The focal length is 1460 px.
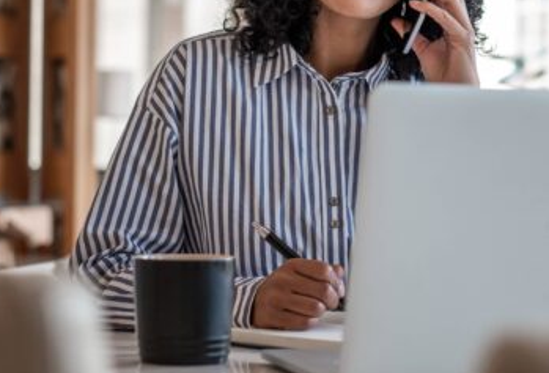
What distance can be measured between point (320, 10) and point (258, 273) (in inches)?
18.0

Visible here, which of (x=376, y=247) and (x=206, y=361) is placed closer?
(x=376, y=247)

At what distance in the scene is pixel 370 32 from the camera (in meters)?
2.15

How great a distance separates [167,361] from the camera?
1375 millimetres

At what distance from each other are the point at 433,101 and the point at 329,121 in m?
0.90

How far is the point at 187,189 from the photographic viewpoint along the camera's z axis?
1.98 meters

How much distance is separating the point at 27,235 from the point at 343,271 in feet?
16.1

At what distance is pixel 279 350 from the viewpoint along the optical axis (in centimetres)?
146

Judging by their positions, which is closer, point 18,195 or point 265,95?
point 265,95

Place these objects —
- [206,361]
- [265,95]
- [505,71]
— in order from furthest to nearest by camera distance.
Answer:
1. [505,71]
2. [265,95]
3. [206,361]

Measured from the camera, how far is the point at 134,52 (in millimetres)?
7736

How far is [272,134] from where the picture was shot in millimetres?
2007

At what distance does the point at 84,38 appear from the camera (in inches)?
283

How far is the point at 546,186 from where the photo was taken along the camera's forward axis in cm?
118

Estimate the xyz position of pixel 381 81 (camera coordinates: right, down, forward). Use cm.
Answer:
(15, -15, 208)

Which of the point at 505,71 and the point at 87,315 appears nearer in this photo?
the point at 87,315

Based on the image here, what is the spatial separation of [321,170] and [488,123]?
85cm

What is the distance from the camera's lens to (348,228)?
78.7 inches

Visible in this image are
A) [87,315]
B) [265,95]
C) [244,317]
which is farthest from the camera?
[265,95]

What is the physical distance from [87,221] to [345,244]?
357 mm

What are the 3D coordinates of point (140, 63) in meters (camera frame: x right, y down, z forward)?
(-0.71, -0.65, 7.74)

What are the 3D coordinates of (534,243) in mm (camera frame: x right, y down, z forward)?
(209, 46, 1181)

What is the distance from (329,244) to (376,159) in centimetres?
86
